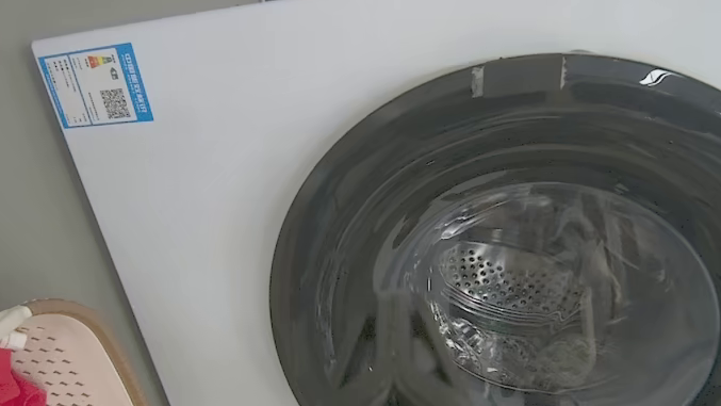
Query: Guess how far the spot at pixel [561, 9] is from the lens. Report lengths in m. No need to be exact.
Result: about 0.38 m
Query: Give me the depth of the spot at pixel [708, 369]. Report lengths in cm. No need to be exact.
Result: about 40 cm
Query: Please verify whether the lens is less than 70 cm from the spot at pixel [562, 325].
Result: yes
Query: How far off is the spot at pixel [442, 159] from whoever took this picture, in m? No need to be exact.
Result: about 0.42 m
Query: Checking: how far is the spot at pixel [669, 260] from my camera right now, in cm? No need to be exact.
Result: about 40 cm
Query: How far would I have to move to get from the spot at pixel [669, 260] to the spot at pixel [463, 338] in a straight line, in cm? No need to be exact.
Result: about 20 cm
